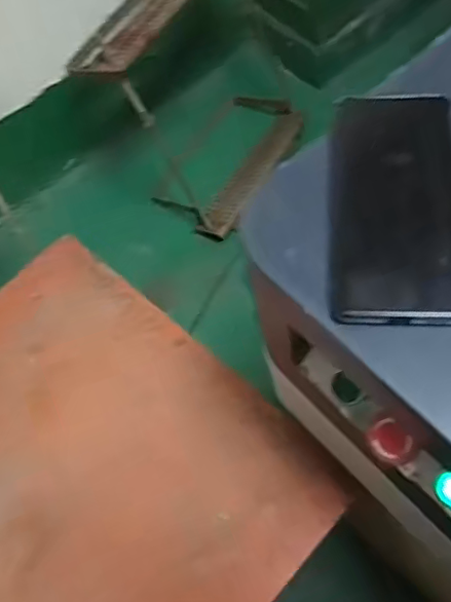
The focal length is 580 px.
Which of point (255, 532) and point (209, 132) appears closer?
point (255, 532)

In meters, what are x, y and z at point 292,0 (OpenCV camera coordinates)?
(0.163, -0.714, 1.424)

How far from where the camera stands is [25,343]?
28.73 inches

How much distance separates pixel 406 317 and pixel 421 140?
127mm

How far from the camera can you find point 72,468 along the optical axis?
25.66 inches

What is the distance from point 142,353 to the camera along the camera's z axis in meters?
0.681

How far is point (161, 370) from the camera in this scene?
0.668 meters

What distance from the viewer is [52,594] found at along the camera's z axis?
60.8cm

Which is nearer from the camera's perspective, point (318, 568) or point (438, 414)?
point (438, 414)

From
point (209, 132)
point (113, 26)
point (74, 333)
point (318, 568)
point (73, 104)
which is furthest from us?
point (209, 132)

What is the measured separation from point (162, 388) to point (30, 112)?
1.135 metres

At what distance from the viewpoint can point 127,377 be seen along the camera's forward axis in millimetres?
672

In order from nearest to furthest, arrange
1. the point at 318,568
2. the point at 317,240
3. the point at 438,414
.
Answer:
1. the point at 317,240
2. the point at 438,414
3. the point at 318,568

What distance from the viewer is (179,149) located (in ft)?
5.664

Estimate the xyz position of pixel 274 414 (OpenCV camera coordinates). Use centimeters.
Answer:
(5.7, 13.0, 64.9)

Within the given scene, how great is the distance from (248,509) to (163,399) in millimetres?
153

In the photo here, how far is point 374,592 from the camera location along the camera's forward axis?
3.300 ft

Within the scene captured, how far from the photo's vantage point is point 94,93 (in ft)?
4.940

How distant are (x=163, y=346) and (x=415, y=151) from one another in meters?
0.396

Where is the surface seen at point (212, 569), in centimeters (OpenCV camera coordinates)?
(-1.3, 28.0, 59.2)

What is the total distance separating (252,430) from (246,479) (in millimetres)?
53

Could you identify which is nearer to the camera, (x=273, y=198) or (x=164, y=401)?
(x=273, y=198)

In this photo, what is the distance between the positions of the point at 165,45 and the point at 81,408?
3.900 ft
